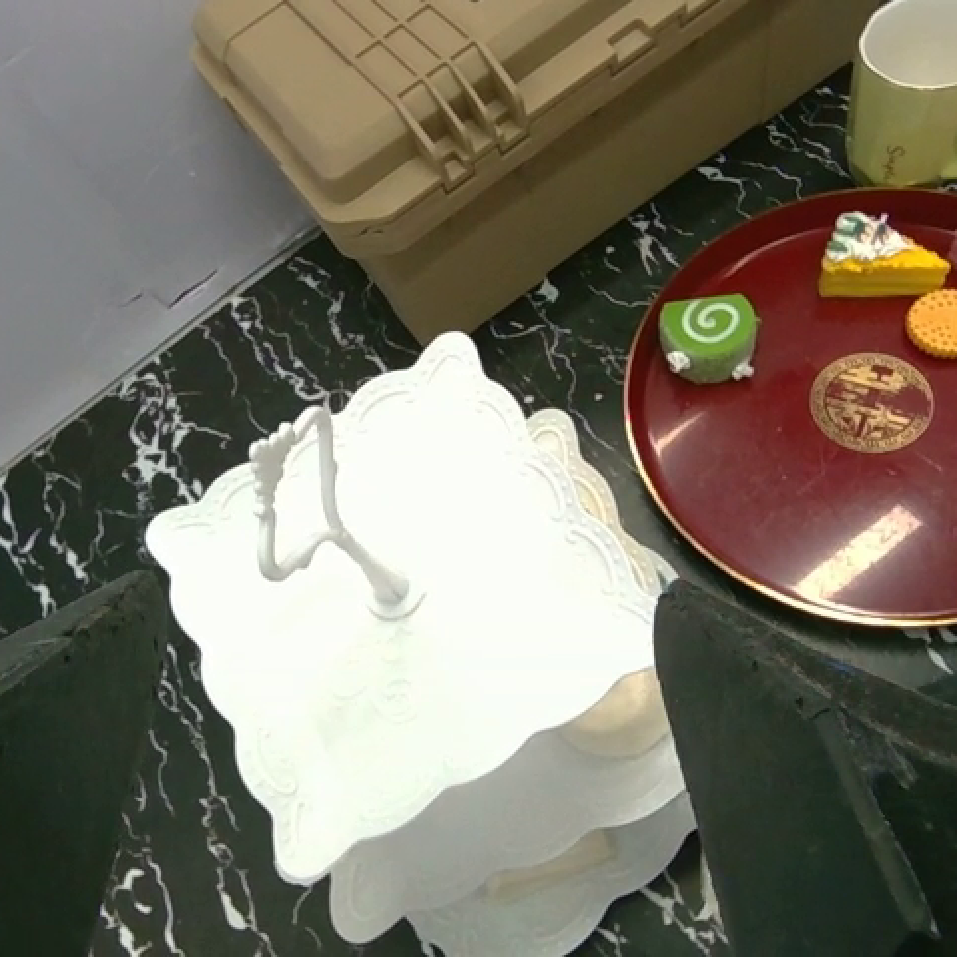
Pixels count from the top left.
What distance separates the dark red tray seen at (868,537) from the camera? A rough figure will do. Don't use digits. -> Fifty-one centimetres.
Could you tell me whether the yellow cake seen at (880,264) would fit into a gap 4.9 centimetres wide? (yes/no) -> No.
